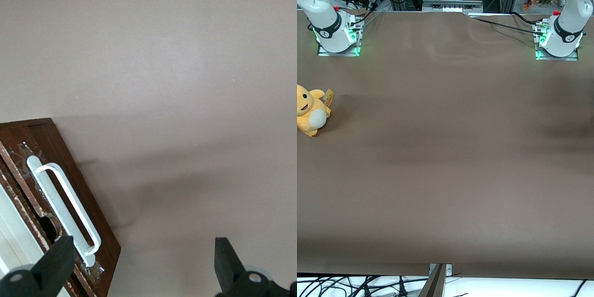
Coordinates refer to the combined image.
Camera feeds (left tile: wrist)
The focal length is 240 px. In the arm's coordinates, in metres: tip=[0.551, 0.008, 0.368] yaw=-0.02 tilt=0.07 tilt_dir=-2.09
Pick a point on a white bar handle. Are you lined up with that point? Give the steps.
White bar handle: at (66, 207)
Spot straight below the gripper: (159, 135)
Gap right in the picture: about -0.159 m
Gap up in the picture: about -0.101 m
Picture right, in the arm's axes = (cos(yaw), sin(yaw)) = (cos(-0.02), sin(-0.02)) = (1.000, -0.020)
Picture up, in the arm's axes = (-sin(yaw), cos(yaw)) = (0.020, 1.000)
Move = gap right * picture right + gap up * picture up = -0.159 * (1.000, -0.020) + (-0.101) * (0.020, 1.000) = (-0.161, -0.098) m
Target = tip + move = (0.551, 0.008) + (-0.161, -0.098) = (0.390, -0.090) m
Distance to move = sqrt((-0.161)^2 + (-0.098)^2) = 0.188 m
Lined up (within 0.02 m)? 0.188 >= 0.02, so no
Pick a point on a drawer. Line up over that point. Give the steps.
Drawer: at (72, 167)
Spot straight below the gripper: (159, 135)
Gap right in the picture: about -0.194 m
Gap up in the picture: about -0.068 m
Picture right, in the arm's axes = (cos(yaw), sin(yaw)) = (cos(-0.02), sin(-0.02)) = (1.000, -0.020)
Picture up, in the arm's axes = (-sin(yaw), cos(yaw)) = (0.020, 1.000)
Move = gap right * picture right + gap up * picture up = -0.194 * (1.000, -0.020) + (-0.068) * (0.020, 1.000) = (-0.195, -0.064) m
Target = tip + move = (0.551, 0.008) + (-0.195, -0.064) = (0.356, -0.056) m
Distance to move = sqrt((-0.195)^2 + (-0.064)^2) = 0.205 m
Lined up to begin with (within 0.02 m)? 0.205 >= 0.02, so no
